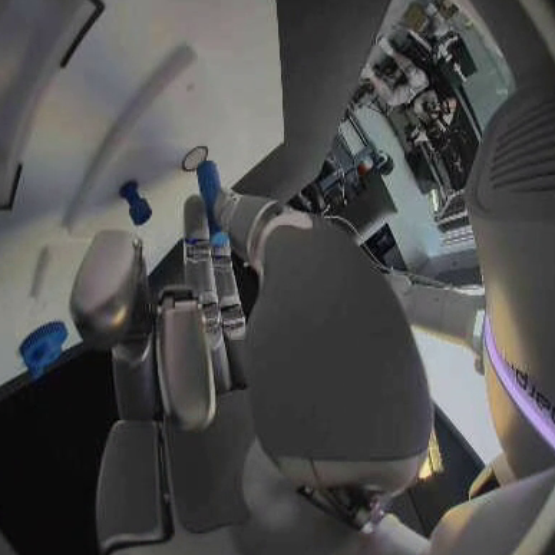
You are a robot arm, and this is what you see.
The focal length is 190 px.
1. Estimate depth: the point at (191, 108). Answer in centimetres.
Close to 8.3 centimetres.
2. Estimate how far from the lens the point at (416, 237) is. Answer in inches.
The point at (416, 237) sits about 104.1 inches away.
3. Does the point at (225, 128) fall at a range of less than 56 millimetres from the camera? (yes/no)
No.
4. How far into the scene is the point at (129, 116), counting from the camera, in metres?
Looks like 0.059 metres.
